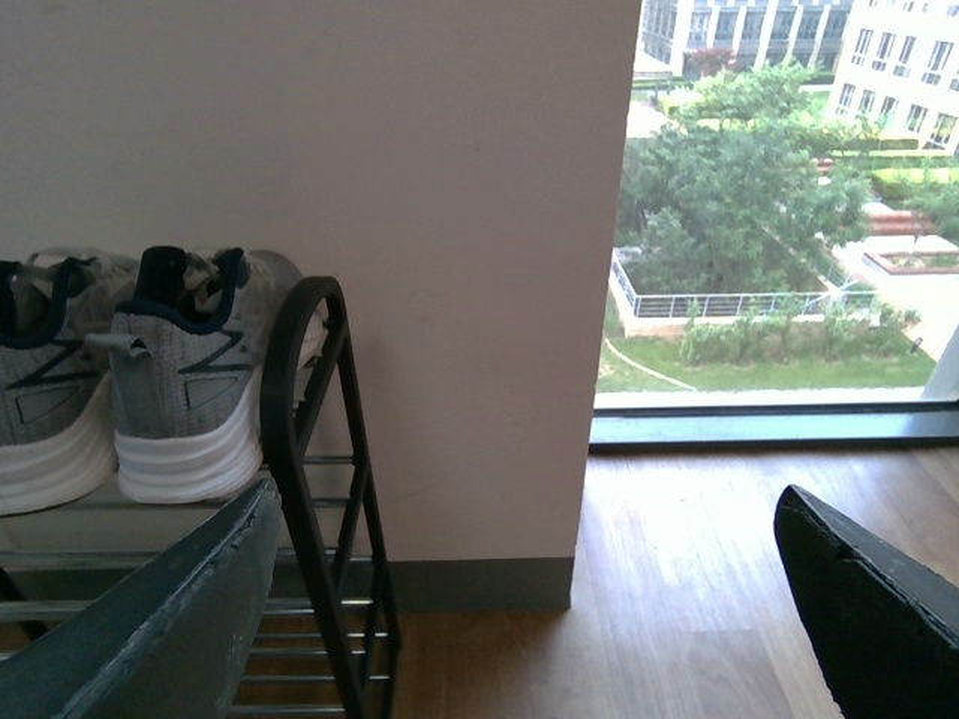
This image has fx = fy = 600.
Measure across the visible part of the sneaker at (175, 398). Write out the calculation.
Real span ≈ 13.9 cm
Endpoints: (153, 502), (205, 258)
Apparent span = √((205 − 153)² + (502 − 258)²) = 249 px
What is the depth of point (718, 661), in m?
0.77
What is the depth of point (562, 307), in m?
0.54
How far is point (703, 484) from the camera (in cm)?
104.1
